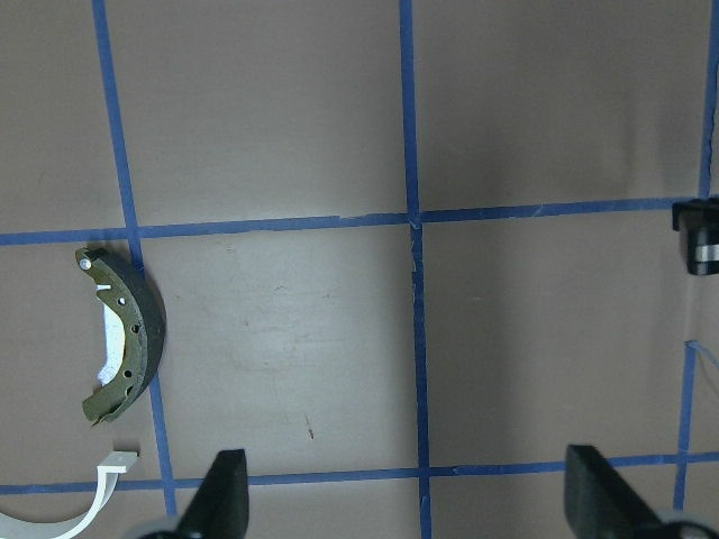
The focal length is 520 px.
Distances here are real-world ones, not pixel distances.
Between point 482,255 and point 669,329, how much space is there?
0.181 metres

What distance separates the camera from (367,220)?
1.448 feet

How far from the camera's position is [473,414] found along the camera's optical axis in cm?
47.7

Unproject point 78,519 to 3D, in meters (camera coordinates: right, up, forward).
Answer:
(-0.271, -0.236, 0.494)

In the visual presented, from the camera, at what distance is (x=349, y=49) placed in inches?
16.30

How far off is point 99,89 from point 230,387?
275mm

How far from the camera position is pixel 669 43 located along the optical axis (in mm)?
412

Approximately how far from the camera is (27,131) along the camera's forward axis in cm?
42.8

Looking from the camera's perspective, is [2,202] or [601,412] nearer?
[2,202]

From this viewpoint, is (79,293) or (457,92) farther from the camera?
(79,293)

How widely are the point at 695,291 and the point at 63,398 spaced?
573 millimetres

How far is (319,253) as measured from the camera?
0.447 meters

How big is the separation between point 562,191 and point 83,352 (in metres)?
0.441

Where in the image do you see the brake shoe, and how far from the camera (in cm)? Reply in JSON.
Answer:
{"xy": [130, 337], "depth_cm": 44.3}

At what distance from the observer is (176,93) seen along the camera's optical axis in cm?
42.1

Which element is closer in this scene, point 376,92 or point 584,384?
point 376,92

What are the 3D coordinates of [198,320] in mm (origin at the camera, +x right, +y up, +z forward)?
(-145, -43, 460)

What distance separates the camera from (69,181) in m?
0.437
